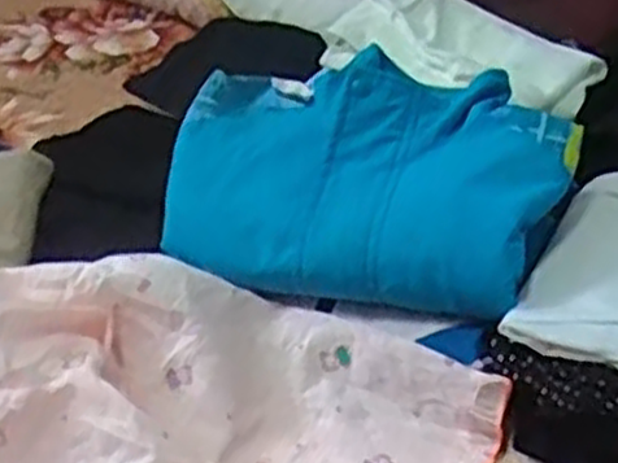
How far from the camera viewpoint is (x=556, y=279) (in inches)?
26.14

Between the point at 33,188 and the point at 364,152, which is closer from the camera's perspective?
the point at 364,152

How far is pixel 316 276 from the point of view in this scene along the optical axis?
707 mm

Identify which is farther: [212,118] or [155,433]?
[212,118]

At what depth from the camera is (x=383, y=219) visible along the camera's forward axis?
695 mm

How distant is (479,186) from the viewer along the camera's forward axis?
695 mm

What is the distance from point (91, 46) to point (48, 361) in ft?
2.141

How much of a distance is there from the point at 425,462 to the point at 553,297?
0.140m

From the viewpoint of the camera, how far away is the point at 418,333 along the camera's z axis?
686 mm

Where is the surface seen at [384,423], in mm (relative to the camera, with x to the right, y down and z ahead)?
(53, 133, 667)

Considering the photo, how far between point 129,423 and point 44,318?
0.370 ft

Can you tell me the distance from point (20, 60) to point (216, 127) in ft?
1.732

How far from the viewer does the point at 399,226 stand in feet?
2.265

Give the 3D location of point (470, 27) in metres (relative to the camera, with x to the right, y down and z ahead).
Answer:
(0.163, -0.205, 0.946)

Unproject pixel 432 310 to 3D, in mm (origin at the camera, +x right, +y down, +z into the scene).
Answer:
(89, 57, 684)

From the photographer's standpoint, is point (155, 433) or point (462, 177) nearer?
point (155, 433)

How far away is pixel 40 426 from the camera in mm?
651

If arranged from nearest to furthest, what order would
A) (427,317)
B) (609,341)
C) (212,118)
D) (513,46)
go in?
(609,341) < (427,317) < (212,118) < (513,46)

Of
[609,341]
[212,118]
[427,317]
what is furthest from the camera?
[212,118]

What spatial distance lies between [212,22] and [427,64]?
0.410 metres

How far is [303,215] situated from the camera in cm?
72.6

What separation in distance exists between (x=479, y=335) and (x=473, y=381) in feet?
0.106

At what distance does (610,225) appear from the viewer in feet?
2.335
